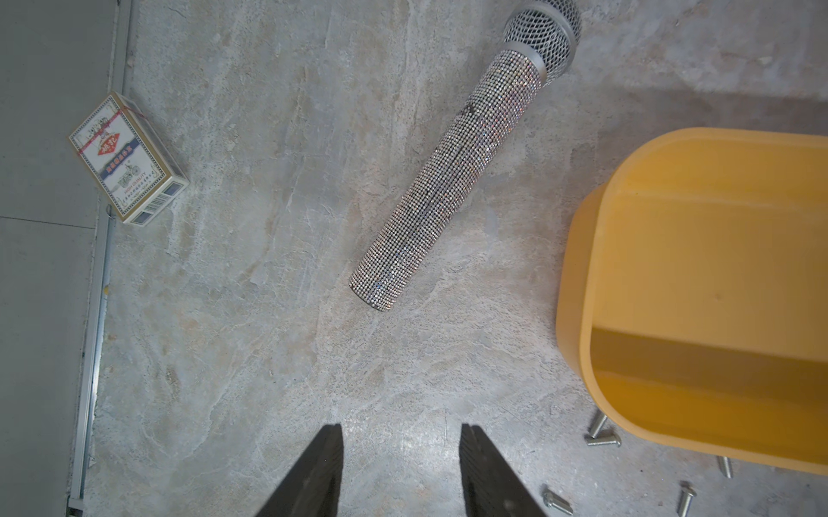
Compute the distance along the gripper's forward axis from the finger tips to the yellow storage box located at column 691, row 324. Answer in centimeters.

11.1 cm.

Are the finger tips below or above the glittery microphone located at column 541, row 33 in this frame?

Below.

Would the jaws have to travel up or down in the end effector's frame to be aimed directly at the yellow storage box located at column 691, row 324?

Down.

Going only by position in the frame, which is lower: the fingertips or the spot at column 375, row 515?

The spot at column 375, row 515.

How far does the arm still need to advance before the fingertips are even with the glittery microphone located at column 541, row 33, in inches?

6.2 in.

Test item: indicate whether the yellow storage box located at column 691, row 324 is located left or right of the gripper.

Right.

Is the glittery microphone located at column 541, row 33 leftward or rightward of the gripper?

Right.

